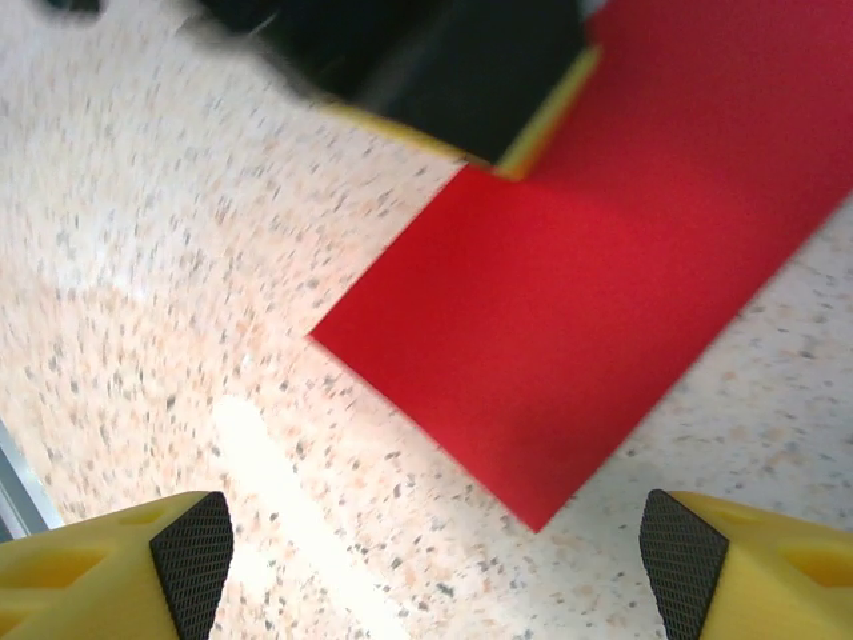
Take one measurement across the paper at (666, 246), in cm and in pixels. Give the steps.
True size ≈ 8.1 cm
Edge pixels: (553, 144), (737, 310)
Apparent size = √((737 - 553)² + (310 - 144)²) = 248 px
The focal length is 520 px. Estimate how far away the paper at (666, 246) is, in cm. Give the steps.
Depth = focal length × true size / apparent size = 520 × 8.1 / 248 = 17.0 cm
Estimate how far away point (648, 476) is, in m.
0.157
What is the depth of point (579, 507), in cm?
16.0
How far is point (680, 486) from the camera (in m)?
0.155
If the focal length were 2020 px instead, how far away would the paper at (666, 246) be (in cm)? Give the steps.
Depth = focal length × true size / apparent size = 2020 × 8.1 / 248 = 66.0 cm
